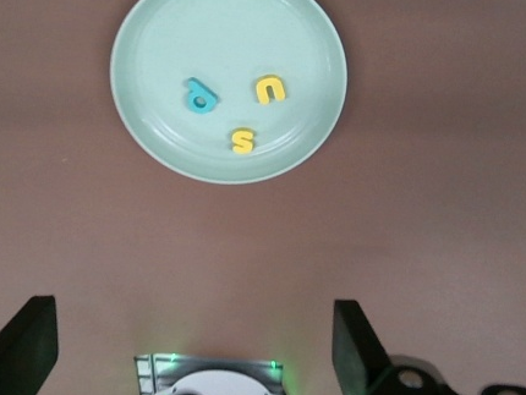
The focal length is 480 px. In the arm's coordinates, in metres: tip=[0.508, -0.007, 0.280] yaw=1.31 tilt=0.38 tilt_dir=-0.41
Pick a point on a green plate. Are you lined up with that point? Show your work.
Green plate: pixel (225, 28)
Where the gripper would land: (232, 55)
Error right in the picture: about -0.006 m
Error up in the picture: about 0.023 m
Picture right, in the arm's axes = (cos(yaw), sin(yaw)) = (cos(1.31), sin(1.31)) = (0.258, 0.966)
Picture up, in the arm's axes = (-sin(yaw), cos(yaw)) = (-0.966, 0.258)
Move = error right * picture right + error up * picture up = -0.006 * (0.258, 0.966) + 0.023 * (-0.966, 0.258) = (-0.024, 0.000) m
Goal = tip + move = (0.508, -0.007) + (-0.024, 0.000) = (0.484, -0.007) m
Length of the move = sqrt((-0.024)^2 + 0.000^2) = 0.024 m
Lined up (within 0.02 m)? 0.024 >= 0.02, so no
